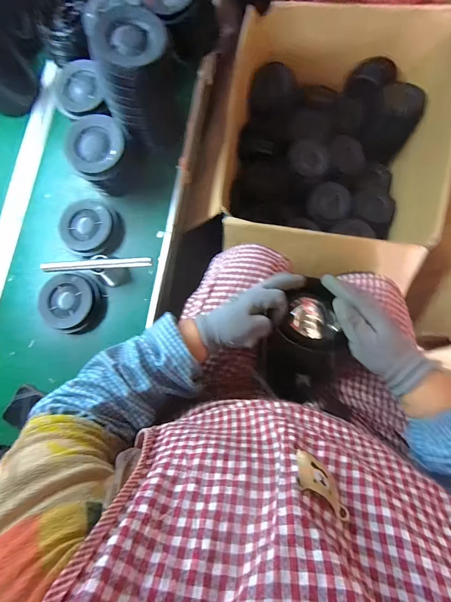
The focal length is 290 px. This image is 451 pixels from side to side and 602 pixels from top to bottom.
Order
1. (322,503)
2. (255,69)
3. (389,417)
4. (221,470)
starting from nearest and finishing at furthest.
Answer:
(322,503) → (221,470) → (389,417) → (255,69)

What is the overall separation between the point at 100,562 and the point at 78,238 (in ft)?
1.801

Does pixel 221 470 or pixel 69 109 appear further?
pixel 69 109

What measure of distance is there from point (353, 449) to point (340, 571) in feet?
0.403

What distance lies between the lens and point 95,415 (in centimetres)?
31.6

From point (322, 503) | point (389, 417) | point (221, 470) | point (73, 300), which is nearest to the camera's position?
point (322, 503)

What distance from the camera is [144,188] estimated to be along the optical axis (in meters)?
0.665

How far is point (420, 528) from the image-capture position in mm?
206

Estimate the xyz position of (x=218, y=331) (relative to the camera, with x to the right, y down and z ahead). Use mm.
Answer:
(-9, 39, 367)

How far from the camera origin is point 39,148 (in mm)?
669

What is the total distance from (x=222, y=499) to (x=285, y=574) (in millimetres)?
62

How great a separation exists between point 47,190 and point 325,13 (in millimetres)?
919

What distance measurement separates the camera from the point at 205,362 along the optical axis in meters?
0.439

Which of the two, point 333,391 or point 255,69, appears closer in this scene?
point 333,391

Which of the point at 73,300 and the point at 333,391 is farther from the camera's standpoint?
the point at 73,300

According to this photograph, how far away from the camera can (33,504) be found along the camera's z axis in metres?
0.215

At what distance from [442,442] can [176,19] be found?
2.792 feet

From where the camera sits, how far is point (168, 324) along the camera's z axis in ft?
1.182

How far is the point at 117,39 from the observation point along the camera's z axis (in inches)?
17.68

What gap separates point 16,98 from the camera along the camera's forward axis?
66.8 cm

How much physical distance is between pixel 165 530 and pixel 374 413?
1.108 feet

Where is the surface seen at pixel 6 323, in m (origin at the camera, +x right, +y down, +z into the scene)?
(-0.445, 0.047, 0.582)

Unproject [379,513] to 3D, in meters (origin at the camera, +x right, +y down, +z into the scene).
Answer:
(0.114, 0.157, 0.211)
